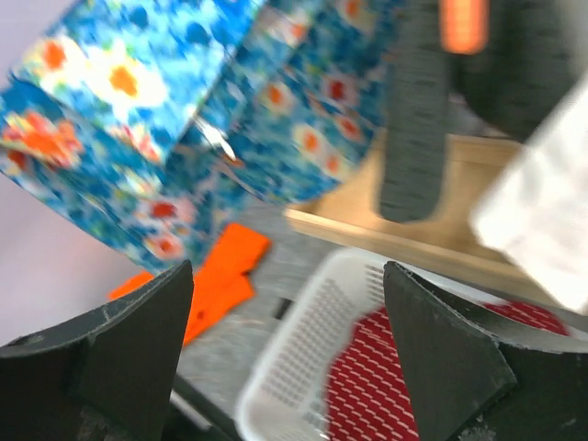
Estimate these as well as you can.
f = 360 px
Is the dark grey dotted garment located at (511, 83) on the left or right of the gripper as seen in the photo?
For the dark grey dotted garment located at (511, 83), it's right.
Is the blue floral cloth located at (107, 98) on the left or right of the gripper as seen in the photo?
For the blue floral cloth located at (107, 98), it's left.
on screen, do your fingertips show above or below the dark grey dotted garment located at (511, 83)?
The fingertips appear below the dark grey dotted garment located at (511, 83) in the 2D image.
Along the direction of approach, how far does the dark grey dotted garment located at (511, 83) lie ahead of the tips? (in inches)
I'd say 6.4 in.
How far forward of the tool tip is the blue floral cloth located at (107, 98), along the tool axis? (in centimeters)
Approximately 9.8 cm.
